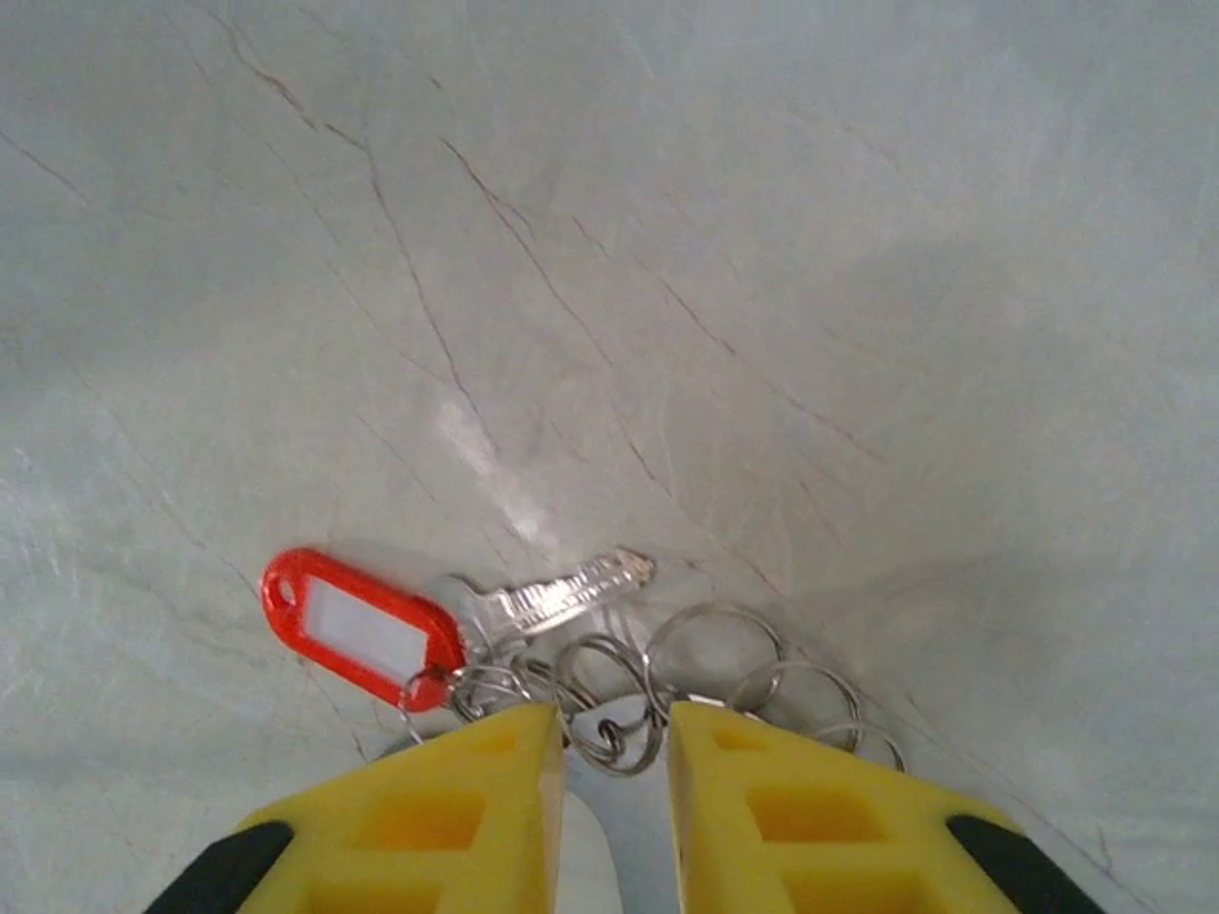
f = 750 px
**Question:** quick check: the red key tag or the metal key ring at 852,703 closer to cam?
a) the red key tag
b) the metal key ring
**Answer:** b

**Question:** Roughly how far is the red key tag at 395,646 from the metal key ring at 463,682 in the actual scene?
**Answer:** 1.6 cm

